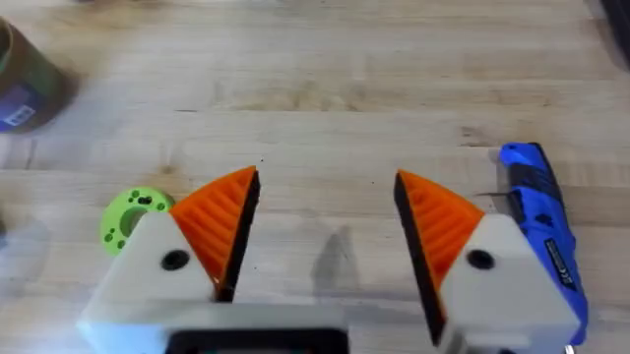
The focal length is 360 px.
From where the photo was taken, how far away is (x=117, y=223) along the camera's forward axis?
0.471 metres

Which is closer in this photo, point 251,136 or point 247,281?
point 247,281

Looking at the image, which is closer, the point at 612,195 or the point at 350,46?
the point at 612,195

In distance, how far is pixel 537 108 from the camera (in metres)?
0.526

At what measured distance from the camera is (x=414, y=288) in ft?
1.494

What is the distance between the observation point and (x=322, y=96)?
1.864 ft

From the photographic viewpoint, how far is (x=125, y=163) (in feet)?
1.844

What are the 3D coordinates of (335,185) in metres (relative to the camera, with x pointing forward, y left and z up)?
(0.515, -0.023, -0.019)

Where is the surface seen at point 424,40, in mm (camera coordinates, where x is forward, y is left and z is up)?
(588, -172, 215)

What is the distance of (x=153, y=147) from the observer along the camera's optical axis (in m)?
0.567

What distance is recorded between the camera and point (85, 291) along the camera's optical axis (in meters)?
0.500

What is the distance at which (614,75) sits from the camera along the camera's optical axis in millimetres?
535

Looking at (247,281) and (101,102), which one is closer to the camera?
(247,281)

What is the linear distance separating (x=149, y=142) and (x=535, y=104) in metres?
0.593

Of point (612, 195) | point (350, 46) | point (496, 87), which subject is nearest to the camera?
point (612, 195)

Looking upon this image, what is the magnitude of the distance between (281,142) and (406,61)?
23.9cm

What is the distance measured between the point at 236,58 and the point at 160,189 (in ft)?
0.820

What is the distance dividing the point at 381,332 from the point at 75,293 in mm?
423

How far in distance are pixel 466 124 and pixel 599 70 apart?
223mm

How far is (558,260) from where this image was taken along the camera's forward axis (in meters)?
0.378

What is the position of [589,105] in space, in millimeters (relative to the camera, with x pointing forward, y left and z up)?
(521, -391, 96)

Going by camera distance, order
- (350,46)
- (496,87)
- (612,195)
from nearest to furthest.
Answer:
1. (612,195)
2. (496,87)
3. (350,46)

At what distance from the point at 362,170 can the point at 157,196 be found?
285mm
